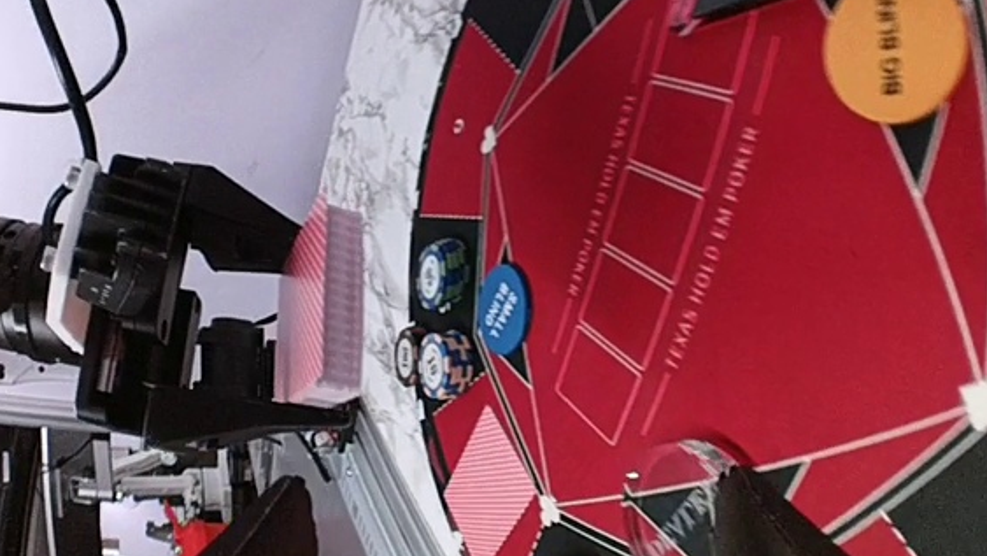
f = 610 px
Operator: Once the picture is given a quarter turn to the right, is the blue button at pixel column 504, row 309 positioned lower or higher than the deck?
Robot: Lower.
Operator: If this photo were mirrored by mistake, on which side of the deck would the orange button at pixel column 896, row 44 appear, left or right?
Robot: Left.
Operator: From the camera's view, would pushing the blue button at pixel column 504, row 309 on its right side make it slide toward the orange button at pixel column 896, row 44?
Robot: No.
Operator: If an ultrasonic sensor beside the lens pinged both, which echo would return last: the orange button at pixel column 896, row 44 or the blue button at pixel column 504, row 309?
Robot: The blue button.
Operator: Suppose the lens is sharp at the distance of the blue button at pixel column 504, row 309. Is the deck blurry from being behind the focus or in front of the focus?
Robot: In front of the focus.
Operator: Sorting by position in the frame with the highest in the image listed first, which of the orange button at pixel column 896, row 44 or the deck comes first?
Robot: The orange button.
